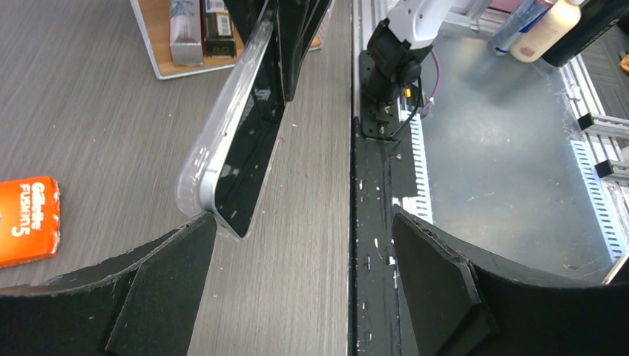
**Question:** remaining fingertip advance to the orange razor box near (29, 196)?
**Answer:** The forward offset of the orange razor box near (29, 196) from the gripper's fingertips along the gripper's pointing direction is 15 centimeters.

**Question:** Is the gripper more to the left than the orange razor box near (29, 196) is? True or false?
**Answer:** False.

